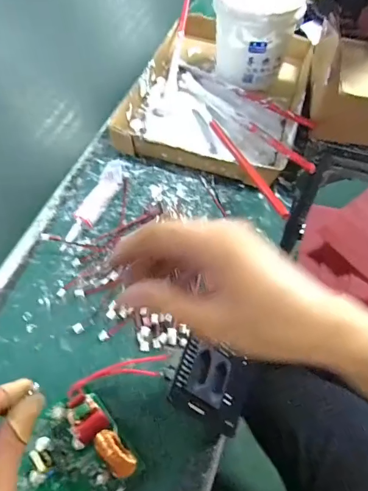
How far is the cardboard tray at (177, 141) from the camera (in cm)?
54.6
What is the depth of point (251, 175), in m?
0.442
